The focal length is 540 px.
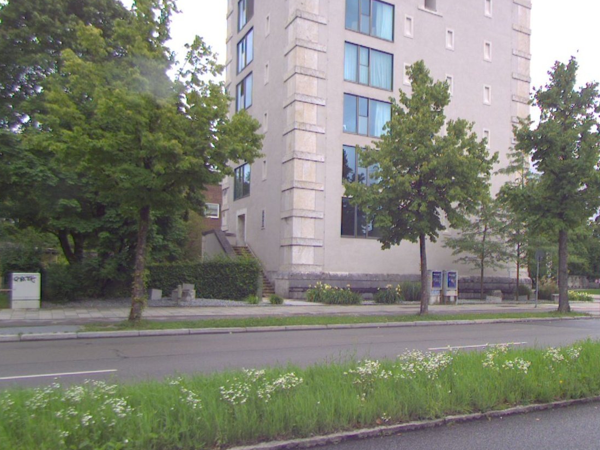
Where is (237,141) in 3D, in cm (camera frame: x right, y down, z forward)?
(-163, -210, 1462)

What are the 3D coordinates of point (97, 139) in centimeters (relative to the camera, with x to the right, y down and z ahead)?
(-479, -194, 1357)

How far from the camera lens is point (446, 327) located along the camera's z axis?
15.0 m

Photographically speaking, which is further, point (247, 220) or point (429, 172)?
point (247, 220)

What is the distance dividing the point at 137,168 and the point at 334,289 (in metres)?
12.6

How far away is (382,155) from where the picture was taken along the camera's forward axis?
1794 centimetres

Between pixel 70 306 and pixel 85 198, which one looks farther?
pixel 85 198

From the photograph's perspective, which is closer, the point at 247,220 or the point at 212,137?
the point at 212,137

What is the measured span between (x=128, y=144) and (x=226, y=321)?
5.41m

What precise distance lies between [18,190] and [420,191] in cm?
1869

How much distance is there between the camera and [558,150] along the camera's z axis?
73.4 ft

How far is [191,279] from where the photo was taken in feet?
77.7

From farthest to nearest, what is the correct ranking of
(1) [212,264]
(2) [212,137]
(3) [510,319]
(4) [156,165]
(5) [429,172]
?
(1) [212,264]
(5) [429,172]
(3) [510,319]
(2) [212,137]
(4) [156,165]

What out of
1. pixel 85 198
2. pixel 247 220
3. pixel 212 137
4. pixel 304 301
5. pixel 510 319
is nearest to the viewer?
pixel 212 137

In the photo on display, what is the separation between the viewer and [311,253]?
95.5 feet

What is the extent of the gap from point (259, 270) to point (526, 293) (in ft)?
54.8

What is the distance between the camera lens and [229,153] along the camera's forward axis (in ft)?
49.6

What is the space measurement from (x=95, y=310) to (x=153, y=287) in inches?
190

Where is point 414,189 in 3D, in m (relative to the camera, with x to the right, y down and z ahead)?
(4.35, -1.28, 19.98)

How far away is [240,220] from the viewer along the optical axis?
3728cm

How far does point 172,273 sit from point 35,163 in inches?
284

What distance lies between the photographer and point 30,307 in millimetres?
18293

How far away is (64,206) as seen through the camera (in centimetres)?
1988
